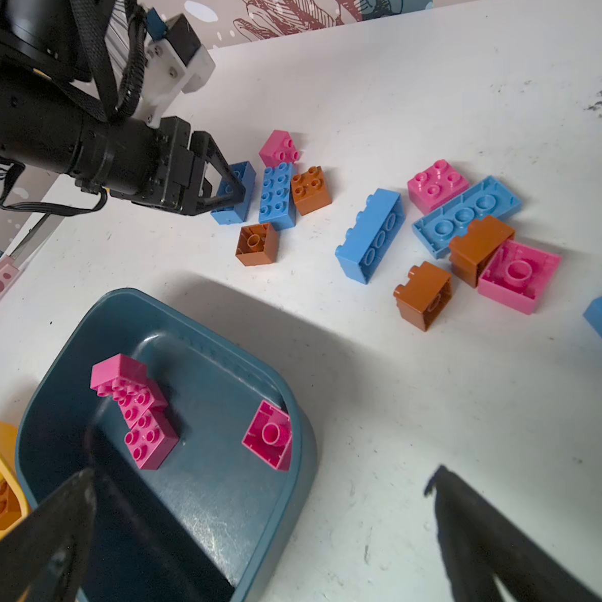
Q: If a marble started at the studs-up brown brick located at (474,246) and rolled straight toward the right edge of the photo, would it cross the photo's centre line?
A: No.
Q: In a per-half count of items, which half's total, left or right, does the light blue brick located at (488,198) add to?
A: Right.
Q: If you covered the left half of this photo with your hand, would most of the studs-up brown brick located at (474,246) still be visible?
A: Yes.
Q: Starting from the middle of the photo, should the arm slide left or right to touch the light blue brick located at (488,198)?
A: Right.
